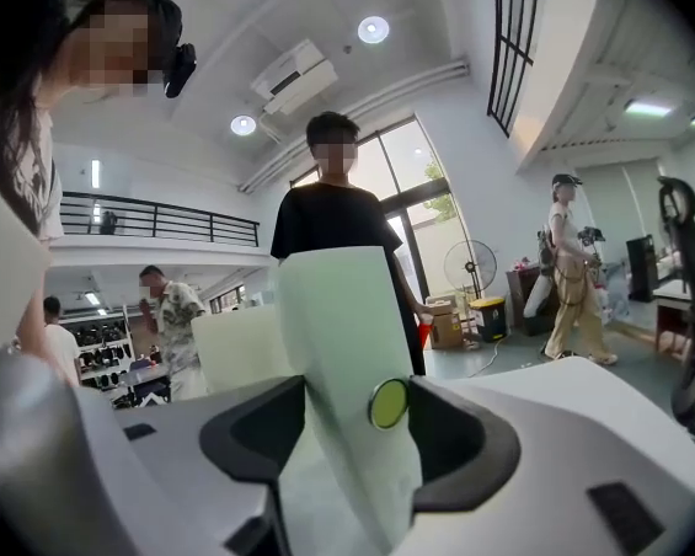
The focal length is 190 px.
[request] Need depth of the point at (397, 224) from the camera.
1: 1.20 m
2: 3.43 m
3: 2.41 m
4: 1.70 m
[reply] 2
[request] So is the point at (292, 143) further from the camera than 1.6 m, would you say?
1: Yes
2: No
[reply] 1
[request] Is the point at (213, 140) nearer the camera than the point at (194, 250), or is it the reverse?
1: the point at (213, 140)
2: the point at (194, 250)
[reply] 2
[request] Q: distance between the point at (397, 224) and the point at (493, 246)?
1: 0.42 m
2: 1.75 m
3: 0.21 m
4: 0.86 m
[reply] 2
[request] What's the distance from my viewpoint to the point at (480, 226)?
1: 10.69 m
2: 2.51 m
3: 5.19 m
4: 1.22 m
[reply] 2
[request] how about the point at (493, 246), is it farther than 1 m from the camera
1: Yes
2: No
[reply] 1
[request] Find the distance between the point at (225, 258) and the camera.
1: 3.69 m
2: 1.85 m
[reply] 1
